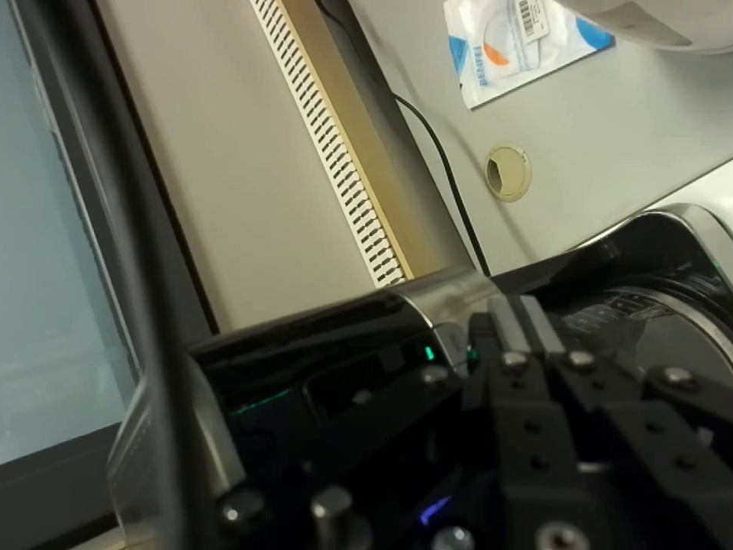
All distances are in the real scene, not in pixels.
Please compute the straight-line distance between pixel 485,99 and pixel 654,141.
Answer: Roughly 9.1 inches.
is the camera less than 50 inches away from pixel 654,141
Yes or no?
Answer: Yes.
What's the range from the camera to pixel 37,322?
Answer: Around 22.3 inches.
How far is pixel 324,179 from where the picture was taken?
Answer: Approximately 26.6 inches.
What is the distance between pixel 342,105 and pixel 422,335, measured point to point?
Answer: Roughly 20.1 inches in a straight line.
